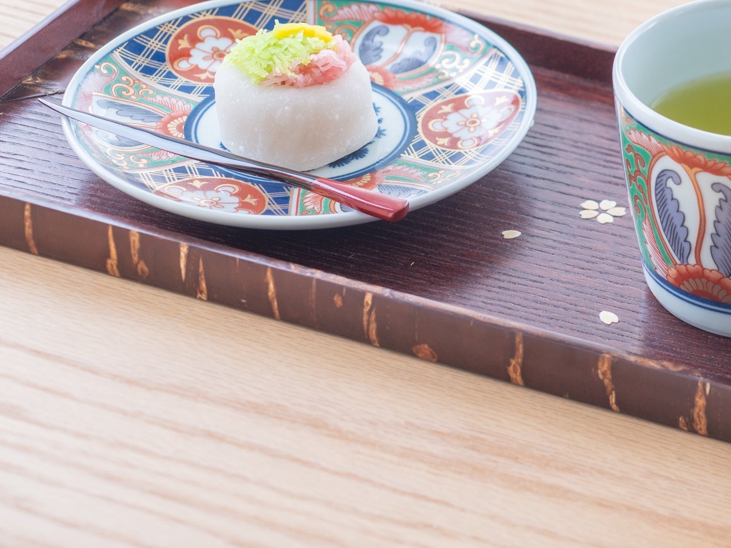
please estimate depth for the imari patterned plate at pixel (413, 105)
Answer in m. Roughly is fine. Somewhere near 0.62 metres.
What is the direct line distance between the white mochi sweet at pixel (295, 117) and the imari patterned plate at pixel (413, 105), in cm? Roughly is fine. Looks like 5 centimetres.
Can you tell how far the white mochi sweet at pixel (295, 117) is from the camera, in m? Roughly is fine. Somewhere near 0.58 metres.
